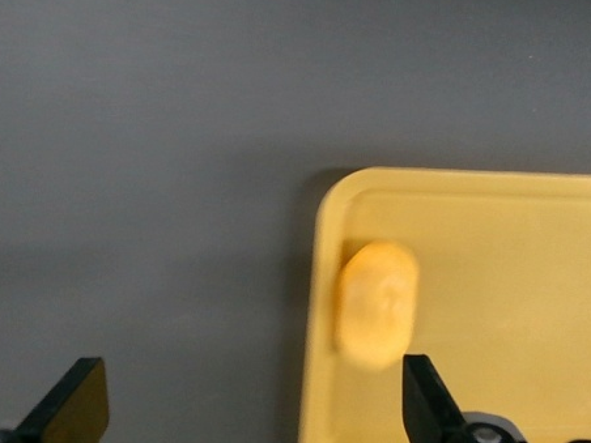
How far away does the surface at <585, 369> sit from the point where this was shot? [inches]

About 17.4 inches

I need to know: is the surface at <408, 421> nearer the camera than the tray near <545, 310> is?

Yes

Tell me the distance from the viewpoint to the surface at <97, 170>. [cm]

About 34.3 centimeters

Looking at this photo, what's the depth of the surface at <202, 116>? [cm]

About 34.1 centimeters

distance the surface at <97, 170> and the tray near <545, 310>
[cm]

About 36.5 centimeters

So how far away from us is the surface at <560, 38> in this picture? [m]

About 0.357 meters

